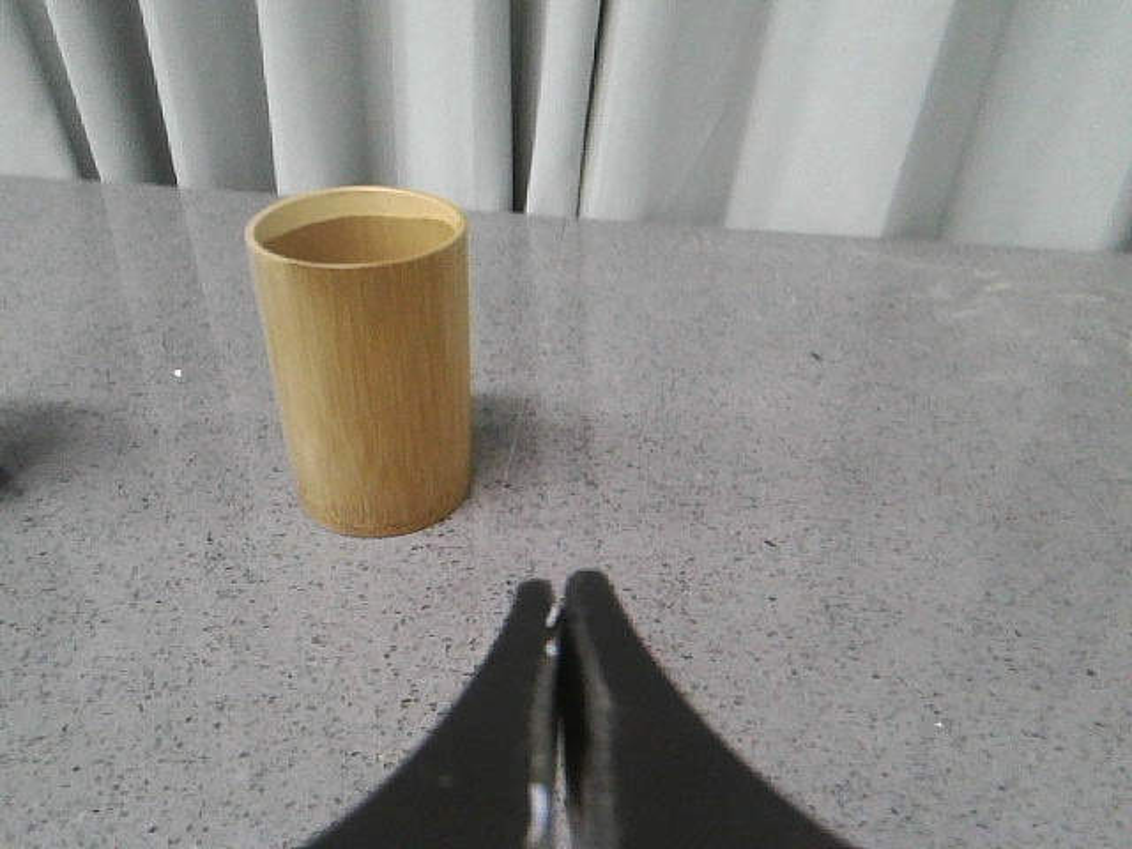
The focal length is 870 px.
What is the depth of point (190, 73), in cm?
66.9
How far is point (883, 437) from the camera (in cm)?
45.3
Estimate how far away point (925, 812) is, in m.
0.279
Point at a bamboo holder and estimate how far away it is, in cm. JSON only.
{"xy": [367, 384], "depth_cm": 32.9}
